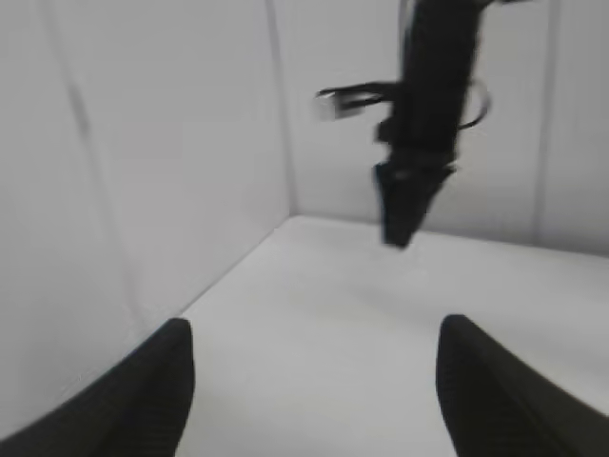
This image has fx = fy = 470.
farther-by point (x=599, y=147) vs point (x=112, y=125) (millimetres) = 189
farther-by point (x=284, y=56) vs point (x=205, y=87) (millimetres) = 181
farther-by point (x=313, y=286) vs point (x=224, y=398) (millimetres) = 194
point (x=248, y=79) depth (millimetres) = 719
